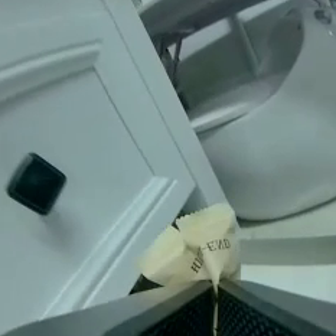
From the camera, how far is the crumpled cream paper @ (195, 248)? Use cm. Answer: 11.2
What is the depth value of the point at (35, 172)? Use cm. Answer: 12.4
Check whether the distance from the camera to the point at (100, 116) is below 40 centimeters. True or false? Answer: true
The point at (198, 188) is how far from the camera? Use cm. Answer: 29.7
